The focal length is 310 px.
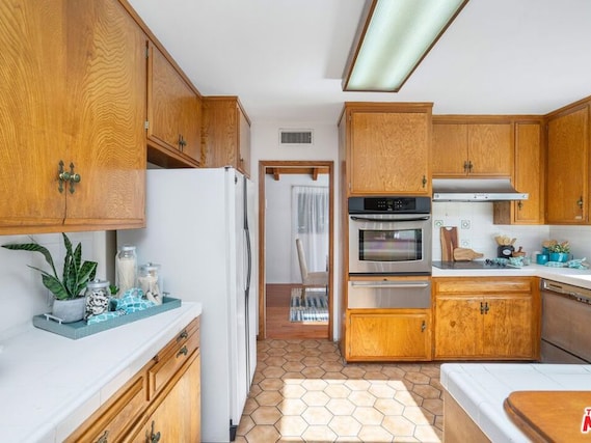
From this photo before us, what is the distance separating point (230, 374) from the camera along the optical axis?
1.84 m

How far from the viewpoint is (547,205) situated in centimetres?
294

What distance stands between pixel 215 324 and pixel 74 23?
1.54 metres

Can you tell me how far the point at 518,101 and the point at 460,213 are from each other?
1140 mm

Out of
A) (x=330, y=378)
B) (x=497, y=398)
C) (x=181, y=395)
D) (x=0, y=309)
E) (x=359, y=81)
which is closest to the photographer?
(x=497, y=398)

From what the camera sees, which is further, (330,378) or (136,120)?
(330,378)

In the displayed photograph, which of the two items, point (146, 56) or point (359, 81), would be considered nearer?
point (146, 56)

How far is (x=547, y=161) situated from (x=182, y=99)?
3.36 m

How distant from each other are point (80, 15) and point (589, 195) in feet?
11.8

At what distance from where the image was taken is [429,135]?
272 cm

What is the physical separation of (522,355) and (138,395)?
10.3 feet

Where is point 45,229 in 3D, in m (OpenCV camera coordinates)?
(-0.82, 0.03, 1.01)

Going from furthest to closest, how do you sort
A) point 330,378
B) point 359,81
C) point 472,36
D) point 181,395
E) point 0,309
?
point 330,378 > point 359,81 > point 472,36 > point 181,395 > point 0,309

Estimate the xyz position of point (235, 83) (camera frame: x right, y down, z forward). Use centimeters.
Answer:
(-46, -106, 234)

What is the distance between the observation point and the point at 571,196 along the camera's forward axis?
8.84 feet

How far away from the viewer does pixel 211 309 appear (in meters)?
1.81

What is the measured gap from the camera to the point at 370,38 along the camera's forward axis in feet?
5.32

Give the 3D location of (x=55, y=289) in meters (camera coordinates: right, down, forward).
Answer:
(-1.01, 0.29, 1.30)

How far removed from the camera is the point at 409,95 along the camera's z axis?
8.36ft

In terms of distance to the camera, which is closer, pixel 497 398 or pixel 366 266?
pixel 497 398

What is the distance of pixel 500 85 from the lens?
7.63 feet

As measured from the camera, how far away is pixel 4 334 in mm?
1201

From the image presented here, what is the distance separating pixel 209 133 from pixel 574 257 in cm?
365
